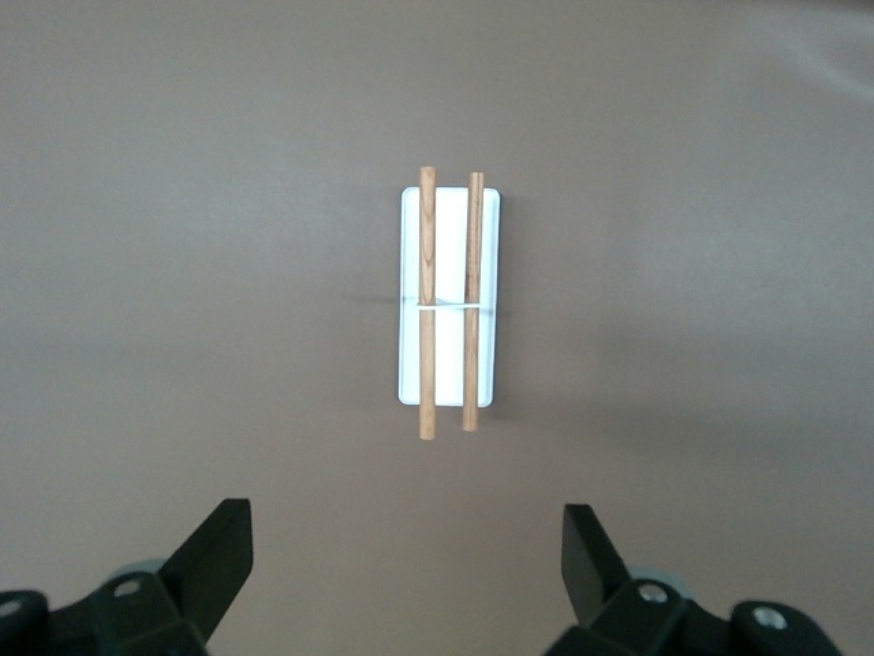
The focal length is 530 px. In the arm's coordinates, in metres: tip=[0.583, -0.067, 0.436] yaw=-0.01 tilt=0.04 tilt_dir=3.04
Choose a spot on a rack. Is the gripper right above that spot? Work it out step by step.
Rack: pixel (451, 245)
Spot straight below the gripper: (446, 359)
Error right in the picture ≈ 0.008 m
Error up in the picture ≈ 0.124 m
Picture right, in the arm's axes = (cos(yaw), sin(yaw)) = (cos(-0.01), sin(-0.01)) = (1.000, -0.010)
Picture up, in the arm's axes = (-sin(yaw), cos(yaw)) = (0.010, 1.000)
Move = error right · picture right + error up · picture up = 0.008 · (1.000, -0.010) + 0.124 · (0.010, 1.000) = (0.009, 0.124) m
Goal = tip + move = (0.583, -0.067) + (0.009, 0.124) = (0.592, 0.057) m
Length of the move = √(0.009² + 0.124²) = 0.124 m
Lined up (within 0.02 m)? 0.124 ≥ 0.02, so no
